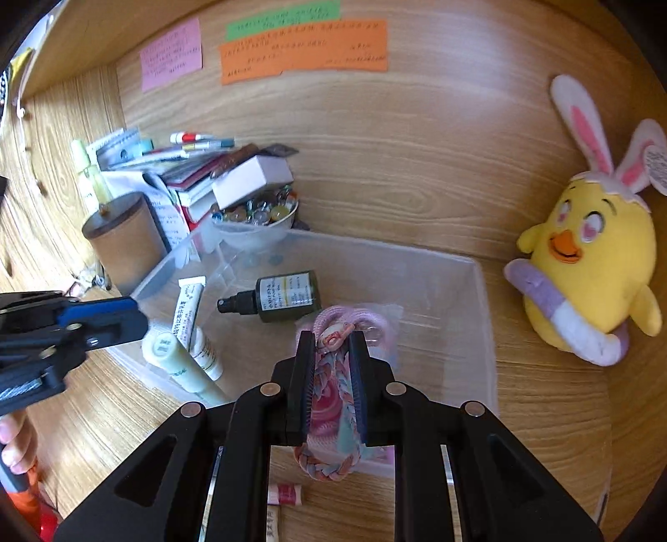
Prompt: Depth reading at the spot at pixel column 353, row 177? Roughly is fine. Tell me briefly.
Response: Roughly 29 cm.

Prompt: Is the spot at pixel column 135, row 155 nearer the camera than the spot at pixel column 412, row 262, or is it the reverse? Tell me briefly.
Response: Should be the spot at pixel column 412, row 262.

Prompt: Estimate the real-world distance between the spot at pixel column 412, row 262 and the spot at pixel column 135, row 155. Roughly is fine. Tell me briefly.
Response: They're about 44 cm apart.

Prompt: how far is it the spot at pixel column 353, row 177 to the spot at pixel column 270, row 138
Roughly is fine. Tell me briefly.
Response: The distance is about 12 cm.

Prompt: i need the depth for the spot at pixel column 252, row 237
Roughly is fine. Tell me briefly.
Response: About 24 cm from the camera.

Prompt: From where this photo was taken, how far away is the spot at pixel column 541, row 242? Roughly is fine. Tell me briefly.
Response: Maybe 19 cm.

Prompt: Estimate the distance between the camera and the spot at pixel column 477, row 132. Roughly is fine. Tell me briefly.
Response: I'd estimate 21 cm.

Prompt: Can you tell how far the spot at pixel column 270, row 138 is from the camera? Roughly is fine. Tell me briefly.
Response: 29 cm or so.

